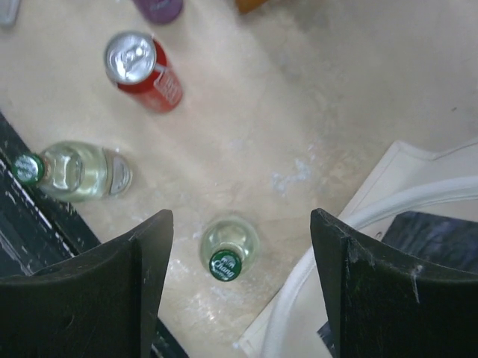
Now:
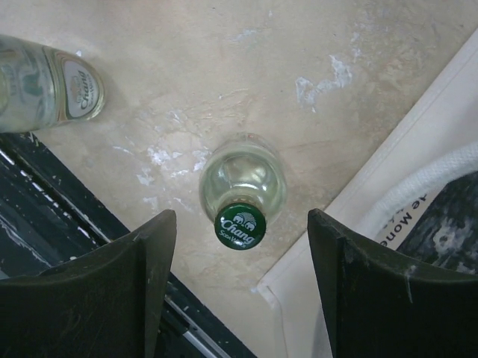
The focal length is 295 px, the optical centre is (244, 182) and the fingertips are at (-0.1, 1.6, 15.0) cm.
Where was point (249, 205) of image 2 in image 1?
[232, 252]
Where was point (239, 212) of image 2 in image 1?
[225, 255]
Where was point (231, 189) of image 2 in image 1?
[221, 244]
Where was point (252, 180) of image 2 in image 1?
[236, 241]
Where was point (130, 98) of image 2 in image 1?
[149, 182]
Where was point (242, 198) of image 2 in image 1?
[228, 248]
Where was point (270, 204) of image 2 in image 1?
[249, 257]
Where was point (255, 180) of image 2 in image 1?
[237, 240]
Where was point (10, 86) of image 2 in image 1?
[82, 173]
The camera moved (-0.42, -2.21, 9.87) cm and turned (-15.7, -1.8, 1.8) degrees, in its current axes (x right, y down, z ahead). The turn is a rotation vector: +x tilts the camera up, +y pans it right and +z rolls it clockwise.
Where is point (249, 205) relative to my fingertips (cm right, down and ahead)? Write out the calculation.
Same point in image 1: (232, 252)
Lens distortion: small
With the camera's turn undone = (232, 252) rotated by (15.7, 1.8, -1.8) degrees = (242, 170)
Parallax in y = 170 - 205 = -35 px
Pixels from centre = 170 - 182 = -12 px
Depth = (focal length * move down - pixels from centre * move ahead) / parallax = (295 * (-2.21) - (-12) * 9.87) / (-35) = (-651.95 - (-118.44)) / (-35) = -533.51 / (-35) = 15.2 cm
Right of the camera = (x - centre x) * depth / focal length = (249 - 244) * 15.2 / 295 = 0.3 cm
Down from the camera = (y - centre y) * depth / focal length = (205 - 182) * 15.2 / 295 = 1.2 cm
From the fingertips = (right, down, depth) - fingertips = (0.3, 1.2, 15.2) - (-0.1, 1.6, 15.0) = (0.4, -0.4, 0.2) cm
Would the fingertips close on that exact spot? maybe
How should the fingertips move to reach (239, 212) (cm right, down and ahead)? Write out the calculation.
Same point in image 1: (225, 255)
Lens distortion: small
With the camera's turn undone = (225, 255) rotated by (15.7, 1.8, -1.8) degrees = (236, 173)
Parallax in y = 173 - 212 = -39 px
Pixels from centre = 173 - 182 = -9 px
Depth = (focal length * move down - pixels from centre * move ahead) / parallax = (295 * (-2.21) - (-9) * 9.87) / (-39) = (-651.95 - (-88.83)) / (-39) = -563.12 / (-39) = 14.4 cm
Right of the camera = (x - centre x) * depth / focal length = (239 - 244) * 14.4 / 295 = -0.2 cm
Down from the camera = (y - centre y) * depth / focal length = (212 - 182) * 14.4 / 295 = 1.5 cm
From the fingertips = (right, down, depth) - fingertips = (-0.2, 1.5, 14.4) - (-0.1, 1.6, 15.0) = (-0.1, -0.1, -0.6) cm
Would the fingertips close on that exact spot? yes
